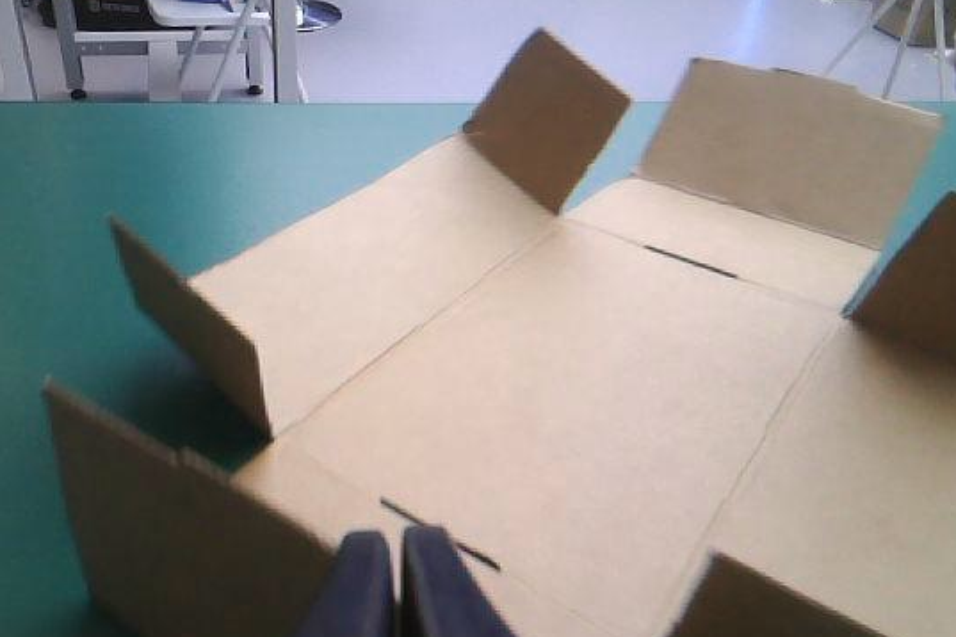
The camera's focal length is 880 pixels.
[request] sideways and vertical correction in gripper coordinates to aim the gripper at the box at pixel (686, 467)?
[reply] 5.3 inches right / 4.4 inches down
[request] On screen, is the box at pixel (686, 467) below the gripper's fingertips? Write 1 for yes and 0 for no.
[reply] 0
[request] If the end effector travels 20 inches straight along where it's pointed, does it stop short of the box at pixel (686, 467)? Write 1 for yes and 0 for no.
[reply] 0
